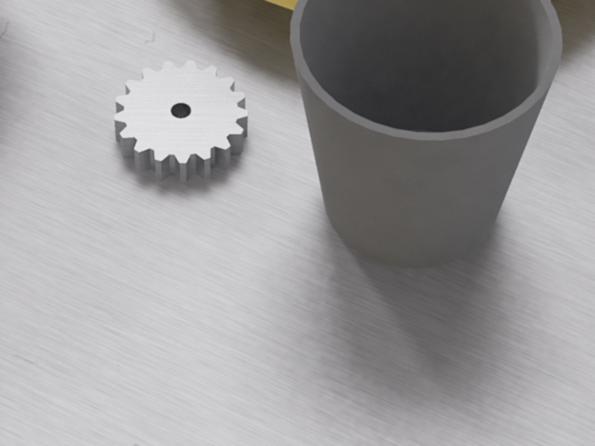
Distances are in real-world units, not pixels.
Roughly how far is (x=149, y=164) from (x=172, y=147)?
1.2 cm

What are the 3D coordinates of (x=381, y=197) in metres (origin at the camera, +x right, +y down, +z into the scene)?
(0.027, -0.008, 0.786)

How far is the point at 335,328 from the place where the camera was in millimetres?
809

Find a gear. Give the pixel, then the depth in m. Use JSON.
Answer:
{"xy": [181, 121], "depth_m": 0.846}

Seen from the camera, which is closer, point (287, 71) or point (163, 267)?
point (163, 267)

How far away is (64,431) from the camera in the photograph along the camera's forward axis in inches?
30.82

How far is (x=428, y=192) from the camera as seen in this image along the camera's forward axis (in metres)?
0.78

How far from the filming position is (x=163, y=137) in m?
0.84

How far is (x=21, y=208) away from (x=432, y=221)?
5.66 inches

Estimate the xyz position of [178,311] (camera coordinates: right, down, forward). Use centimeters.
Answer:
(-3.9, 2.9, 81.2)

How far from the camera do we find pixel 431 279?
0.82m

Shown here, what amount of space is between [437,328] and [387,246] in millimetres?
32

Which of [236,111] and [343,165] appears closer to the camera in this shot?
[343,165]

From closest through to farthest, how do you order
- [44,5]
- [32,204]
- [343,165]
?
1. [343,165]
2. [32,204]
3. [44,5]

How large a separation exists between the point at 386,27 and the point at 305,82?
0.222 ft

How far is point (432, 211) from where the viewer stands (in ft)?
2.59

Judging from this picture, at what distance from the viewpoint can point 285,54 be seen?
88.1 cm

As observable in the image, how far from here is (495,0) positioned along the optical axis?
2.642ft
